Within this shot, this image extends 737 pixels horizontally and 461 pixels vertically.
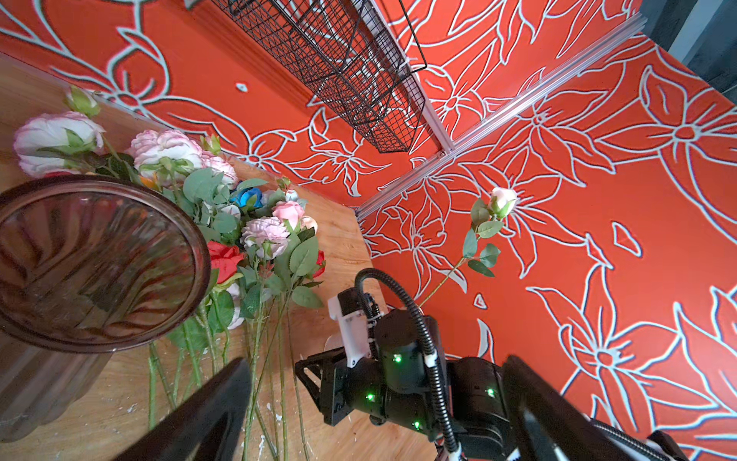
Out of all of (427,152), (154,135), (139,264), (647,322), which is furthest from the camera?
(427,152)

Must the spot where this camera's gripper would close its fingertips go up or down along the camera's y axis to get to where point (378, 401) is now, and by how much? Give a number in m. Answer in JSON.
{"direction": "down", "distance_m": 0.147}

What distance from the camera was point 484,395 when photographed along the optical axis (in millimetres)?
275

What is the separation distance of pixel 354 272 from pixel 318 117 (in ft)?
1.31

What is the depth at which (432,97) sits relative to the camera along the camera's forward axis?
0.66 meters

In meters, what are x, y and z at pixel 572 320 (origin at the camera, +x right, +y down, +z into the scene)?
(0.488, 0.228, 0.638)

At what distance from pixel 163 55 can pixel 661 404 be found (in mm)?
1112

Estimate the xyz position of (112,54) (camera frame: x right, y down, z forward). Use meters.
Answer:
(-0.384, -0.229, 0.377)

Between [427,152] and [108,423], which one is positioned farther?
[427,152]

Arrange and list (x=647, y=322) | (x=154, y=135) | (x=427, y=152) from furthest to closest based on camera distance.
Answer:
1. (x=427, y=152)
2. (x=647, y=322)
3. (x=154, y=135)

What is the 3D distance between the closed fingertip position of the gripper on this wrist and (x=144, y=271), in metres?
0.18

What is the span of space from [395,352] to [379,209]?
2.451 feet

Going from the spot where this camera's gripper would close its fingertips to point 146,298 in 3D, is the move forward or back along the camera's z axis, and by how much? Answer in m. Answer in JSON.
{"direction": "forward", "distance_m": 0.081}

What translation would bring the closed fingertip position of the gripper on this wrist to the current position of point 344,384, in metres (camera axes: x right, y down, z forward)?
(-0.037, 0.142, 0.233)

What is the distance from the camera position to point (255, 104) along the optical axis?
1.701 ft

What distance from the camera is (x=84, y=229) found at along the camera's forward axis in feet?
0.52

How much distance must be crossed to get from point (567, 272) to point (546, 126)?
1.284ft

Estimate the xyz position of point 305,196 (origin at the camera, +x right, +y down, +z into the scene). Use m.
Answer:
(-0.196, -0.068, 0.731)

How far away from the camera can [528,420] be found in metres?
0.08

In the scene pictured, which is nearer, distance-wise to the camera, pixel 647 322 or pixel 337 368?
pixel 337 368

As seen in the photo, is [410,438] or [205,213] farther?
[410,438]

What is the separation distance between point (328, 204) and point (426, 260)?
366mm

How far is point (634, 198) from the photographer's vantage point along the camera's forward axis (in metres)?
0.62

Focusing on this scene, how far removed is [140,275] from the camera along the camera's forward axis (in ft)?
0.60

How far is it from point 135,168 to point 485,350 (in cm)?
82.6

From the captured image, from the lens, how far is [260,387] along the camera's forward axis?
385 mm

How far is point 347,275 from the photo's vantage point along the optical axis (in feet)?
2.35
